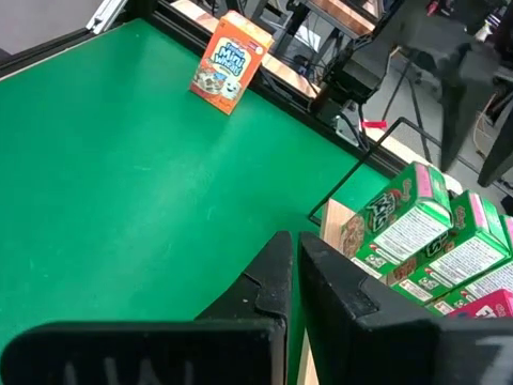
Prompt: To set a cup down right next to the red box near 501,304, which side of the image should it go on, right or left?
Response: Right

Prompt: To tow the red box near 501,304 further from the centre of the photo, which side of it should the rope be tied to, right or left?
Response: Right

